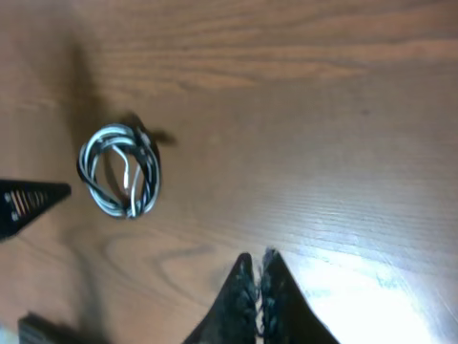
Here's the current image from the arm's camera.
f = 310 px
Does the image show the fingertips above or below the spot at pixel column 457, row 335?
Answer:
Above
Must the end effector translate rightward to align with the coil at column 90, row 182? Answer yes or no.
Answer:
No
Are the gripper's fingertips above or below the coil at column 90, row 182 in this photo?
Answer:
Below
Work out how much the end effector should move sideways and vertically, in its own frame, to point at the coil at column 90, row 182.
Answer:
Left by 8.4 in / down by 4.3 in
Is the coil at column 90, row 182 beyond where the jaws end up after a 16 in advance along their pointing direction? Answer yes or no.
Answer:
No
